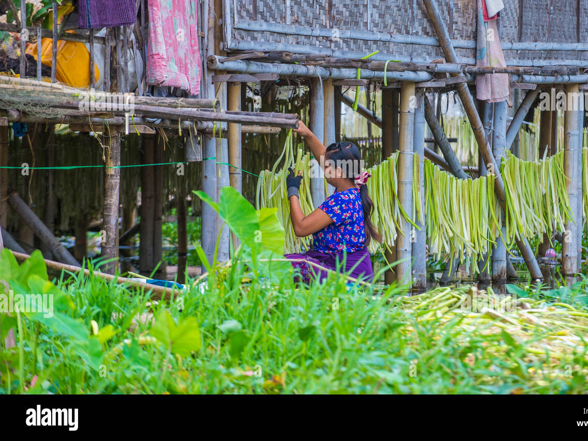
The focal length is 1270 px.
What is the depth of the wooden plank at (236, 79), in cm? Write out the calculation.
Edges: (211, 78), (257, 78)
Actual span: about 35.6 cm
Apparent span = 257 - 211 = 46 px
Depth = focal length * actual span / apparent span = 1270 * 35.6 / 46 = 982.9 cm
